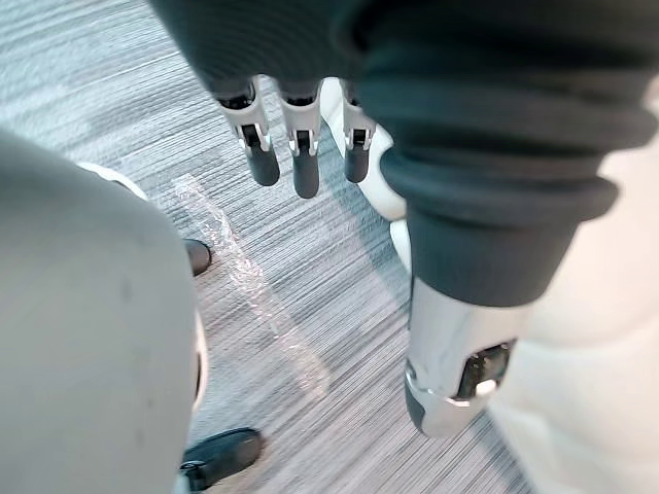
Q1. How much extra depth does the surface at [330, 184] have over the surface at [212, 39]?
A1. 56.9 cm

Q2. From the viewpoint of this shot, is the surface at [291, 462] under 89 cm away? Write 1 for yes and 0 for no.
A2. 1

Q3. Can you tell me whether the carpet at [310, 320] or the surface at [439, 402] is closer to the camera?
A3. The surface at [439, 402]

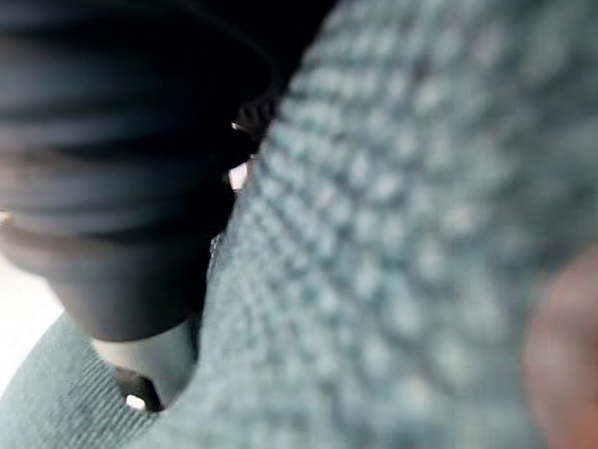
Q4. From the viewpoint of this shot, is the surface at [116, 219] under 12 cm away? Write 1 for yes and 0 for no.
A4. 1

